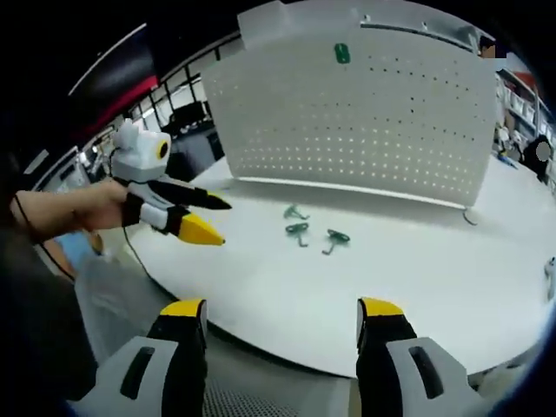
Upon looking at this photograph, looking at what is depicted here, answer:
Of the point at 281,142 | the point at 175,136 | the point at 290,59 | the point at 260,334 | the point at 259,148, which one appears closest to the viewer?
the point at 260,334

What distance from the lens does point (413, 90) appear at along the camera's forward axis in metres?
0.213

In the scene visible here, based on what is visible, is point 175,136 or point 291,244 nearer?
point 291,244

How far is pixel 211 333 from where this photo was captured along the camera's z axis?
8.82 inches

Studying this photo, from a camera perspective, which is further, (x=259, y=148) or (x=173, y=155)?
(x=173, y=155)

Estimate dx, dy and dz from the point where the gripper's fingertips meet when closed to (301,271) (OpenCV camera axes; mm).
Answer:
(22, 34, 156)

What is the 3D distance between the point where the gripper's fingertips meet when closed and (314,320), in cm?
12.9

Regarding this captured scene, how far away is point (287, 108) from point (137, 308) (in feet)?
1.782

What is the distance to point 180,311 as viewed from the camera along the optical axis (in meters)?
0.079

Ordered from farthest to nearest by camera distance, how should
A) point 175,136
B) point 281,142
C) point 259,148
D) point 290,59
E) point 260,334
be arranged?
point 175,136 > point 259,148 > point 281,142 > point 290,59 > point 260,334

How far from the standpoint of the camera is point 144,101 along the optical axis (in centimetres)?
382.6

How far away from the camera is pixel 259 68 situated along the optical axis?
31.1 cm

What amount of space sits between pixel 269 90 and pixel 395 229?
0.395 m

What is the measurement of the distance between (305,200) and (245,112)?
0.881 feet

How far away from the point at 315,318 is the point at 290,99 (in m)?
0.411

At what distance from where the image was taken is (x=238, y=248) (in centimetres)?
35.0

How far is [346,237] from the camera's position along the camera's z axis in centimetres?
30.6

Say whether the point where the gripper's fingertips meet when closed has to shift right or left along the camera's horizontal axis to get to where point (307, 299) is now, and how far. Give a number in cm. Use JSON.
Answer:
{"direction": "right", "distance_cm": 2.7}

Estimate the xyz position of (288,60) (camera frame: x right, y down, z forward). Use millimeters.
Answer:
(16, -318, 278)

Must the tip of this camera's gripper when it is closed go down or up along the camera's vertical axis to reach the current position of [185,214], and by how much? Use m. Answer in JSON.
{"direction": "up", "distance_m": 0.057}

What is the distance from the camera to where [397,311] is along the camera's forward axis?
7.1 centimetres

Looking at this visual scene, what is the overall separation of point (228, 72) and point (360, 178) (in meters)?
0.415

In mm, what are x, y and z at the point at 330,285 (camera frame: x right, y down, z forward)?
(74, 104, 254)

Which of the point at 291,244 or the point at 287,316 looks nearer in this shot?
the point at 287,316

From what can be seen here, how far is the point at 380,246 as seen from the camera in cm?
28.6

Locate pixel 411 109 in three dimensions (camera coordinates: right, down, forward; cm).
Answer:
(24.8, -20.1, 24.1)

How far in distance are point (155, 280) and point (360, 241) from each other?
0.422 meters
